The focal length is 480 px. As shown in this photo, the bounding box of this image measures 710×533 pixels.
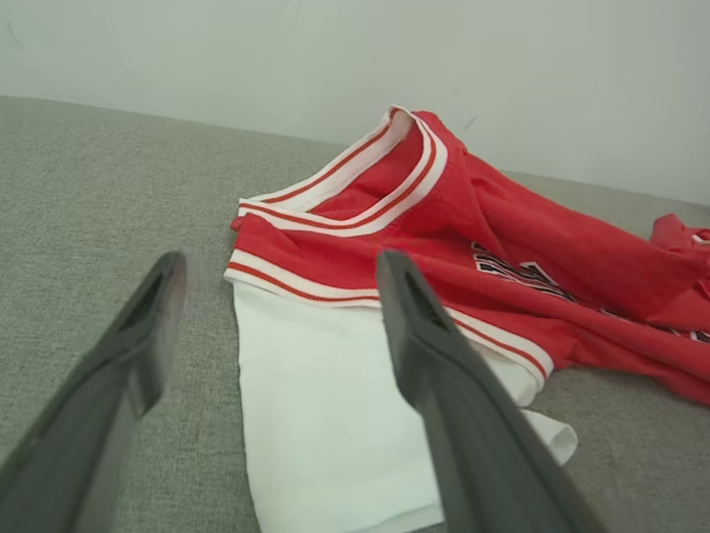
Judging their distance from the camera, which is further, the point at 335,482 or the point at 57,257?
the point at 57,257

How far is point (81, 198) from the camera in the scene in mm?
250

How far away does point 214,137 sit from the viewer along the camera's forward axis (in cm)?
36.9

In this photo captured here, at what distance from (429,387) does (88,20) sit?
1.838 ft

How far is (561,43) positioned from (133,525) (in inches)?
24.88

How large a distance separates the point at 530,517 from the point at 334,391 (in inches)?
5.44

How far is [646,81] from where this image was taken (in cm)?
62.8

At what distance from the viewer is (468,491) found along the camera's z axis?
68mm

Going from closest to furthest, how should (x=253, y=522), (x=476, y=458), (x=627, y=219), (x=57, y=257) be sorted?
(x=476, y=458) < (x=253, y=522) < (x=57, y=257) < (x=627, y=219)

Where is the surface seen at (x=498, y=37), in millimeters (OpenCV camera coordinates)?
(164, -263, 561)

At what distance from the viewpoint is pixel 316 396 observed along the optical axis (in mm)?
191

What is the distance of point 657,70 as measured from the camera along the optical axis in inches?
24.48

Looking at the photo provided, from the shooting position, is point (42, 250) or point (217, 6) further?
point (217, 6)

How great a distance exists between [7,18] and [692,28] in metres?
0.789

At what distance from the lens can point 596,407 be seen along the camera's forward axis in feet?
0.781

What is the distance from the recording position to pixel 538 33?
22.31 inches

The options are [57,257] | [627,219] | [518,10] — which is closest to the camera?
[57,257]

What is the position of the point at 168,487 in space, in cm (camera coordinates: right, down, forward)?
(-6.1, 7.3, 15.6)

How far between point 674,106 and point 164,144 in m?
0.643

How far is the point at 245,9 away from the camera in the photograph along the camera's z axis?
487 mm

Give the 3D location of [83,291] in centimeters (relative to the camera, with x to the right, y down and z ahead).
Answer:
(-12.1, 1.2, 20.0)

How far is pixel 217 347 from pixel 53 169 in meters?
0.172

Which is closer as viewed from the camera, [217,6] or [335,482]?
[335,482]
